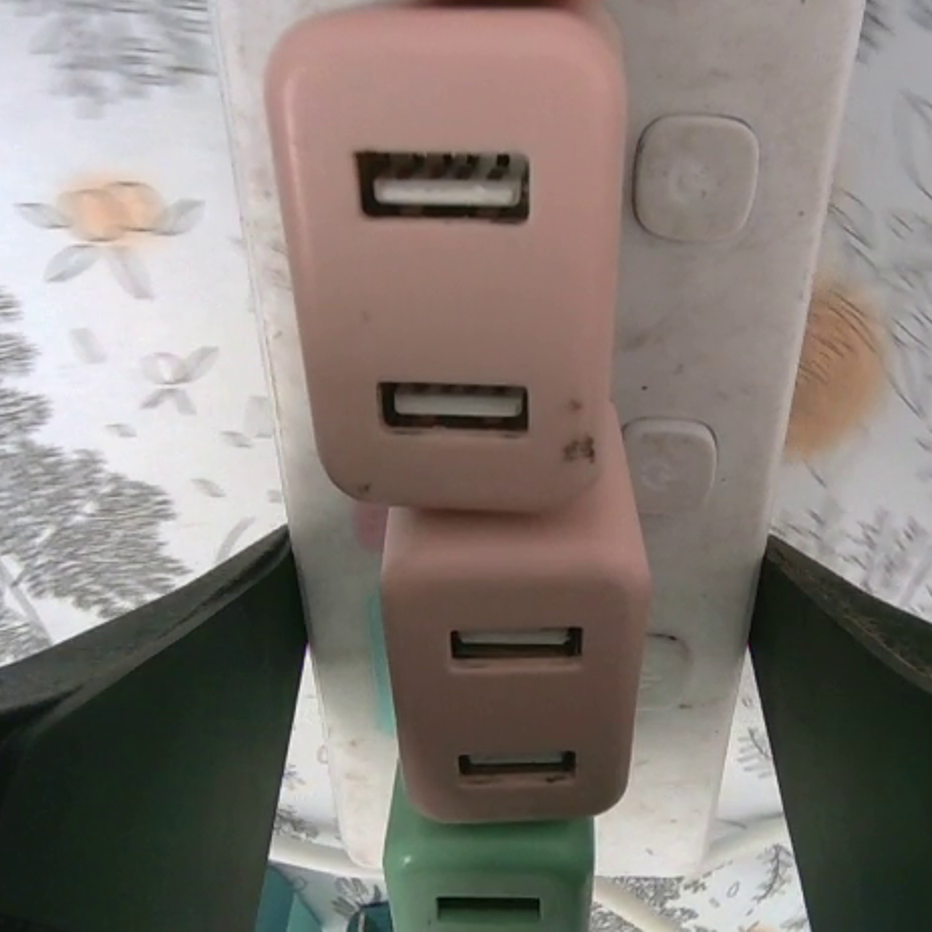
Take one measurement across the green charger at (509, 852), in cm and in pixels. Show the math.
True span ≈ 2.8 cm
Edge pixels: (385, 852), (592, 852)
Span in the image = 592 - 385 = 207 px
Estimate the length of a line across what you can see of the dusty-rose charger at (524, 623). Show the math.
True span ≈ 3.0 cm
Edge pixels: (385, 641), (649, 607)
Span in the image = √((649 - 385)² + (641 - 607)²) = 266 px
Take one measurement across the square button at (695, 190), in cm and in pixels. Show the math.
True span ≈ 1.5 cm
Edge pixels: (695, 113), (695, 242)
Span in the image = 242 - 113 = 129 px
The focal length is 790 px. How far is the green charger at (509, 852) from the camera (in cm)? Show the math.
Depth = focal length × true span / span in the image = 790 × 2.8 / 207 = 10.7 cm
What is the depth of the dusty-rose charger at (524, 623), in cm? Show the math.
Depth = focal length × true span / span in the image = 790 × 3.0 / 266 = 8.9 cm
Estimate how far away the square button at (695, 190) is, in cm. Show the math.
Depth = focal length × true span / span in the image = 790 × 1.5 / 129 = 9.2 cm
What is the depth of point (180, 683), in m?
0.091
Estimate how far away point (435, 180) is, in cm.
6.7
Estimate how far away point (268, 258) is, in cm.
10.5
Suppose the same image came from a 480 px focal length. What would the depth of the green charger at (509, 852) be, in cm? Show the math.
Depth = focal length × true span / span in the image = 480 × 2.8 / 207 = 6.5 cm
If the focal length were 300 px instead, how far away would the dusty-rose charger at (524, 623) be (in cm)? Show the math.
Depth = focal length × true span / span in the image = 300 × 3.0 / 266 = 3.4 cm
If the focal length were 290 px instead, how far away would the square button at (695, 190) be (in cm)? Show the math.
Depth = focal length × true span / span in the image = 290 × 1.5 / 129 = 3.4 cm
